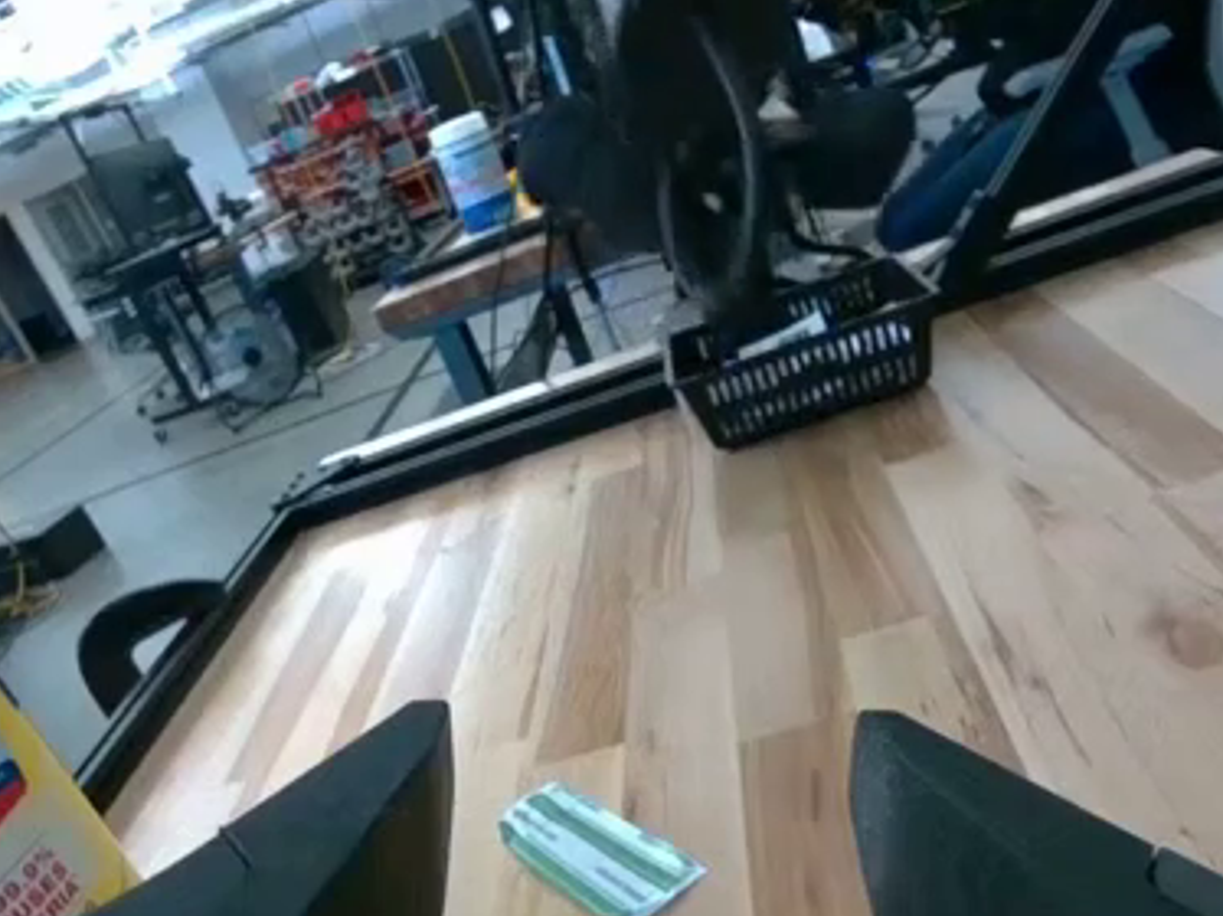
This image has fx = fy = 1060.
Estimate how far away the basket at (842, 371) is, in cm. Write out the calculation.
Physical size ≈ 15.0 cm
Edges: (682, 395), (930, 312)
Apparent size = √((930 − 682)² + (395 − 312)²) = 262 px
Depth = focal length × physical size / apparent size = 1060 × 15.0 / 262 = 60.7 cm
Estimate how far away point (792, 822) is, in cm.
35.0
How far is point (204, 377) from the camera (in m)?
4.481
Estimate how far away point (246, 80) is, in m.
4.639
